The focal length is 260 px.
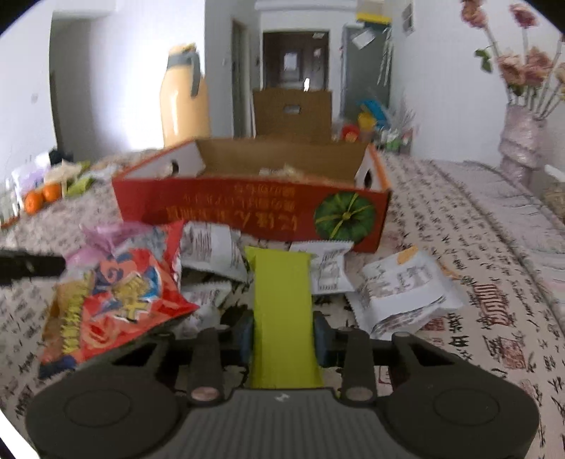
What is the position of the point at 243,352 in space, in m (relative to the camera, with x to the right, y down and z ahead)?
(-0.015, 0.036, 0.091)

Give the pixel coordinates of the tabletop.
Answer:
(477, 282)

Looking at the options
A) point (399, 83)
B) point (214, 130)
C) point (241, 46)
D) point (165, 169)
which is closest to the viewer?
point (165, 169)

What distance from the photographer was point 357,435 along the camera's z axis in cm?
4.2

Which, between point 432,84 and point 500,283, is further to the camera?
point 432,84

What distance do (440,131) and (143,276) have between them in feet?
5.308

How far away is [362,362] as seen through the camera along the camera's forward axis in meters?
0.071

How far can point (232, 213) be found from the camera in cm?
26.0

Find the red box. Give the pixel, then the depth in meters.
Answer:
(247, 208), 0.253 meters

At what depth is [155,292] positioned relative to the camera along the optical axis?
0.123m

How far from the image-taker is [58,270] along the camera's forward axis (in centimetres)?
14.3

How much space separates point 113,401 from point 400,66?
2.842 m

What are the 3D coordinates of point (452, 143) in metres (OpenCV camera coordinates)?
(0.867, -0.573, 1.056)

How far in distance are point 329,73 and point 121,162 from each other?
4470 millimetres

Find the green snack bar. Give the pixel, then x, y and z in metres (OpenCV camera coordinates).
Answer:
[283, 304], at (0.000, 0.025, 0.135)

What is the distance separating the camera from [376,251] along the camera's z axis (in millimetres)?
259

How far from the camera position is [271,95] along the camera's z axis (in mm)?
1076

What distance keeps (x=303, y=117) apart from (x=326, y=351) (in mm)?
1246

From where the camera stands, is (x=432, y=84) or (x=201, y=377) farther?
(x=432, y=84)

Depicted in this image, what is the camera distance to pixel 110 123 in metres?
2.583
